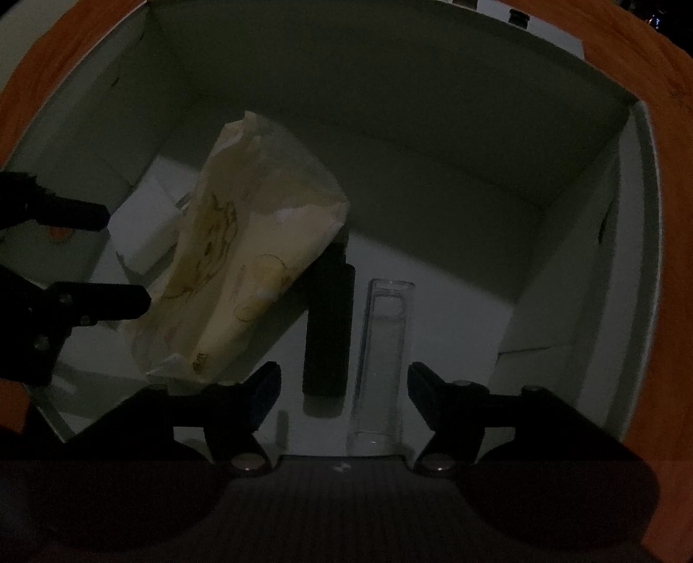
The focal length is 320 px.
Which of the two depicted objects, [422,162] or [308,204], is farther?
[422,162]

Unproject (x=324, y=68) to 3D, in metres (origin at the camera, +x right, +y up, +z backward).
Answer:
(-0.012, 0.154, -0.188)

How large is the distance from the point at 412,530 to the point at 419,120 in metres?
0.227

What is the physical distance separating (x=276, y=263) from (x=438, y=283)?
4.15 inches

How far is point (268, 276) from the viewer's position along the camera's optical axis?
17.7 cm

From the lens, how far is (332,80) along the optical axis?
0.197 m

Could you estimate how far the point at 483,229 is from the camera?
0.698 ft

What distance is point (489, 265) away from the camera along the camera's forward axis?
208 millimetres

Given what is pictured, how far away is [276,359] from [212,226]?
0.311ft

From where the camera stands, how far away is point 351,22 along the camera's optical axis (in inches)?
5.60

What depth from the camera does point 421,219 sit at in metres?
0.218

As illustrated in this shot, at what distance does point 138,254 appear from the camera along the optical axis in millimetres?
201

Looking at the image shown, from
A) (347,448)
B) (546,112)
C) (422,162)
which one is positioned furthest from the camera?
(422,162)

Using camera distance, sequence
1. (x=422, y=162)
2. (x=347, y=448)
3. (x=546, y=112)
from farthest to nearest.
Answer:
1. (x=422, y=162)
2. (x=347, y=448)
3. (x=546, y=112)

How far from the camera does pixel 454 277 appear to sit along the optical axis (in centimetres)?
20.9

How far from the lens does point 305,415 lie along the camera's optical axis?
0.658ft

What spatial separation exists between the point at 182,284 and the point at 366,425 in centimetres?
14.0

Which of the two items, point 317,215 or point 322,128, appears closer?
point 317,215

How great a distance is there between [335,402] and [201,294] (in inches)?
4.21

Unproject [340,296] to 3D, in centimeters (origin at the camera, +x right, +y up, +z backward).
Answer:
(-0.1, -0.3, -19.1)

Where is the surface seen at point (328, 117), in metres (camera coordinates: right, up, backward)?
(-0.011, 0.140, -0.236)

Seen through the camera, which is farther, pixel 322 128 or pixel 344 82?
pixel 322 128

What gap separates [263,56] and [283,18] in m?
0.046
